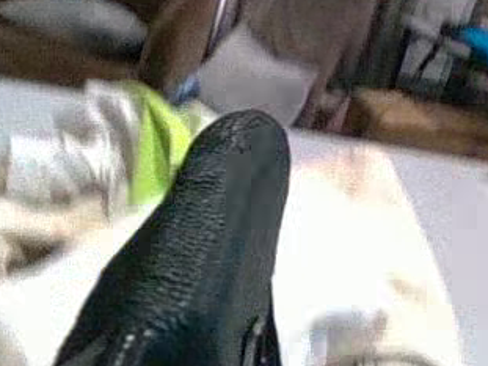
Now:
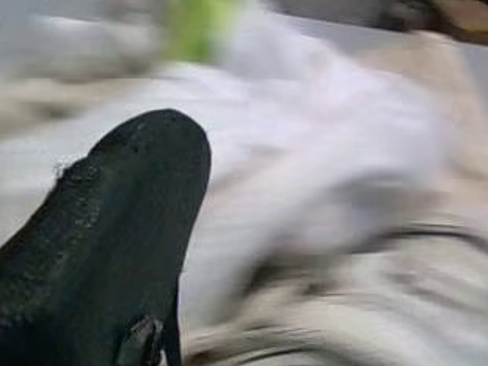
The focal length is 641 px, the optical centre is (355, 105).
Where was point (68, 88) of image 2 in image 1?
[39, 215]
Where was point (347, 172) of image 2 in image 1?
[312, 306]
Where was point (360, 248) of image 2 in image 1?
out of view
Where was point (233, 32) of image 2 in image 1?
hidden
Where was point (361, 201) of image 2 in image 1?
[325, 333]
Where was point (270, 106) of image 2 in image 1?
hidden
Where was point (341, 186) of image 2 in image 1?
[308, 319]
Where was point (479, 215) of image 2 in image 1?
[422, 339]
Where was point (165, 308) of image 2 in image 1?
on the gripper
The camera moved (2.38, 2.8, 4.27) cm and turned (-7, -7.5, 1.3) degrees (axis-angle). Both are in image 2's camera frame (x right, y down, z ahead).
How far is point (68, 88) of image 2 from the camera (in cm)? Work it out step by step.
Match in image 1: (39, 215)
Lens distortion: small
Corrected for the turn = (39, 215) rotated by (7, 7.5, -1.3) degrees = (142, 138)
Parallax in x = 142 - 68 = 74 px
Pixels from centre = 142 - 355 = -213 px
Depth = (focal length · move right - pixels from centre · move ahead) / parallax = (641 · 2.38 - (-213) · 4.27) / 74 = (1525.58 - (-909.51)) / 74 = 2435.09 / 74 = 32.9 cm
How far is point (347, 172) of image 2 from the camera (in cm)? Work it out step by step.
Match in image 1: (312, 306)
Lens distortion: small
Corrected for the turn = (312, 306) rotated by (7, 7.5, -1.3) degrees = (400, 223)
Parallax in x = 400 - 347 = 53 px
Pixels from centre = 400 - 355 = 45 px
Depth = (focal length · move right - pixels from centre · move ahead) / parallax = (641 · 2.38 - 45 · 4.27) / 53 = (1525.58 - 192.15) / 53 = 1333.43 / 53 = 25.2 cm
